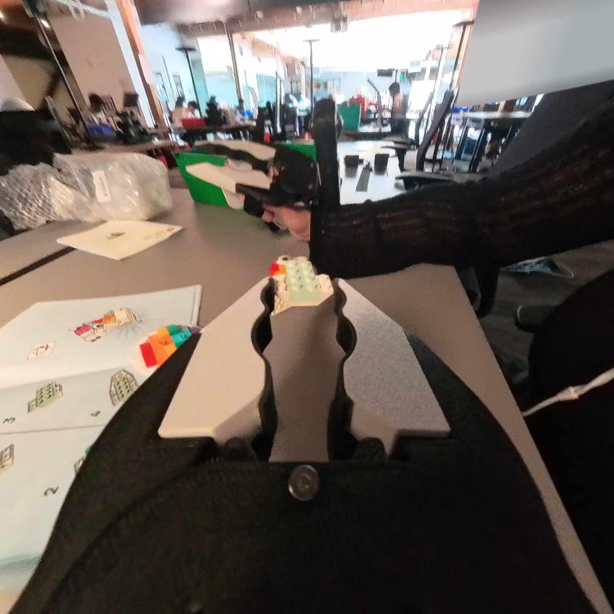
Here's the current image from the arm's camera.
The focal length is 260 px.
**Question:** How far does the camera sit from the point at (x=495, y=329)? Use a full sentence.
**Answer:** The point at (x=495, y=329) appears at a camera distance of 53.8 inches.

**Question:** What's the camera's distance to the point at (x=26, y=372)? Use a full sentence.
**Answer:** From the viewpoint of this photo, the point at (x=26, y=372) is 8.3 inches away.

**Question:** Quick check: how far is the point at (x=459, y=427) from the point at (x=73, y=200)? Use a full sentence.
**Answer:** The Euclidean distance from the point at (x=459, y=427) to the point at (x=73, y=200) measures 27.5 inches.

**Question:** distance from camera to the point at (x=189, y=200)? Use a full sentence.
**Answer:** By my estimate, the point at (x=189, y=200) is 24.9 inches from the camera.

